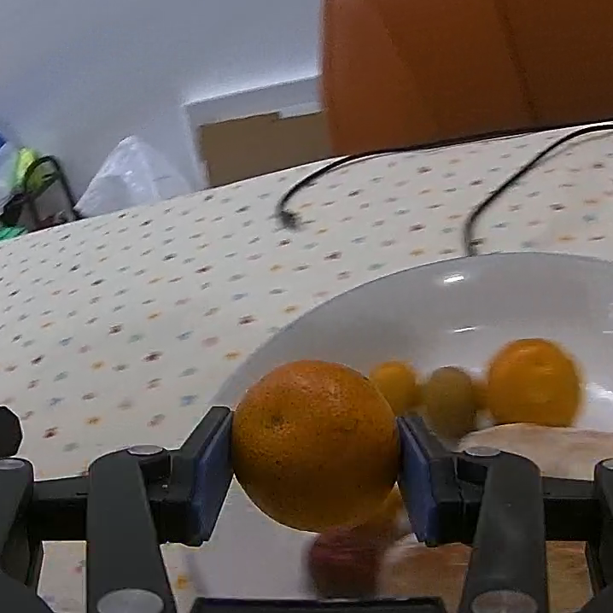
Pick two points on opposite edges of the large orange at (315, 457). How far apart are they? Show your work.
Physical span ≈ 3.5 cm
Endpoints: (315, 361), (315, 530)
Apparent span = 530 - 361 = 169 px
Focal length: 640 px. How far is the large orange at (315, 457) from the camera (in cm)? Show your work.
Depth = focal length * physical span / apparent span = 640 * 3.5 / 169 = 13.3 cm
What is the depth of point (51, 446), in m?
0.30
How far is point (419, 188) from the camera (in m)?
0.44
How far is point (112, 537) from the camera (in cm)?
7.1
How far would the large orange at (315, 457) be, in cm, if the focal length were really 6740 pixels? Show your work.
Depth = focal length * physical span / apparent span = 6740 * 3.5 / 169 = 139.6 cm
